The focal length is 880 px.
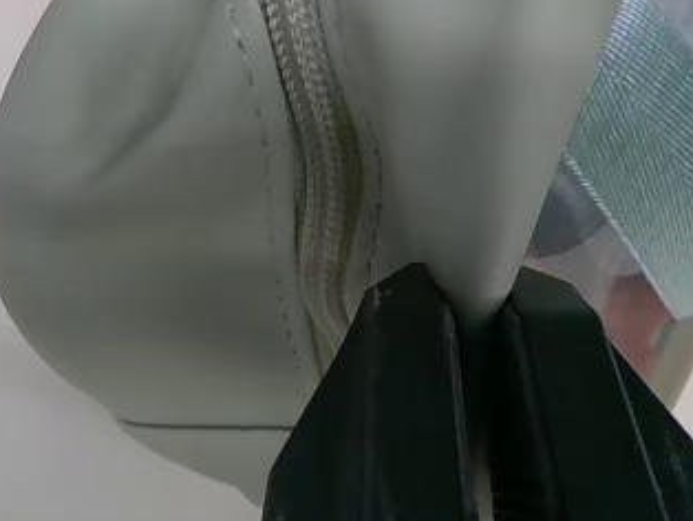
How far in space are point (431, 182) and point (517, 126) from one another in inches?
0.41

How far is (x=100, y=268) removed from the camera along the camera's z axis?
111mm

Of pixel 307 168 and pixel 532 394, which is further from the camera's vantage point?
pixel 307 168

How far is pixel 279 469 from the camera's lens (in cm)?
6.7

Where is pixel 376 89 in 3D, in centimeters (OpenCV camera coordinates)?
(0.3, -1.7, 8.6)

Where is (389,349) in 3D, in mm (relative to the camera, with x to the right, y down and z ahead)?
(4, 8, 74)

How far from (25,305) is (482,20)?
73 mm

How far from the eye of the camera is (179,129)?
0.322ft

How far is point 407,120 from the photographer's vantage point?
0.09 meters

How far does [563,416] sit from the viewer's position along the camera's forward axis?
6.7 cm

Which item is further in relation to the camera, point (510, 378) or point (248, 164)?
point (248, 164)

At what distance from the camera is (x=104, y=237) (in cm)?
10.7

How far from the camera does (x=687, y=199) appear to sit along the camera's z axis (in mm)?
111

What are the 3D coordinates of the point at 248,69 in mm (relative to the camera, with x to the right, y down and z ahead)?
(-10, -20, 93)

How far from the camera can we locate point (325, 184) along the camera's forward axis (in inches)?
3.84

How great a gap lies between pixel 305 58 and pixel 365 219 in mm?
19

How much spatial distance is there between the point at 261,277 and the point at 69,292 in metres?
0.03

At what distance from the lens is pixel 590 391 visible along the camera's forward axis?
2.74 inches

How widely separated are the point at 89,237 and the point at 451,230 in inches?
1.85

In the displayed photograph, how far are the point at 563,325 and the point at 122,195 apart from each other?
0.176 feet
